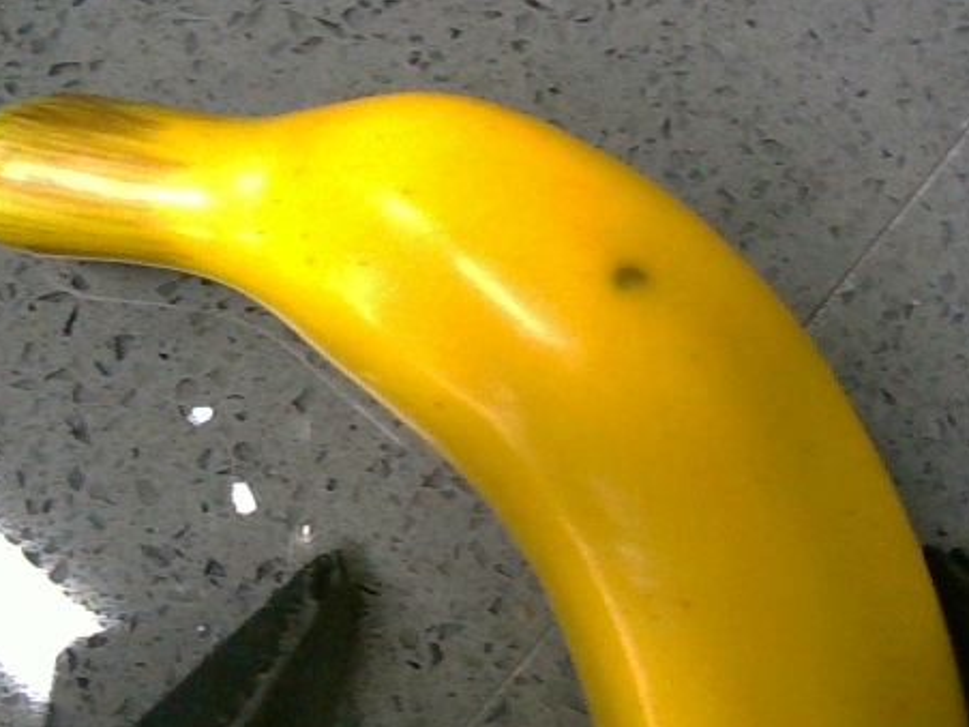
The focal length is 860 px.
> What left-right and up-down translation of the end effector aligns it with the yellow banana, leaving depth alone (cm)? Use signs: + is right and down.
(0.4, -2.6)
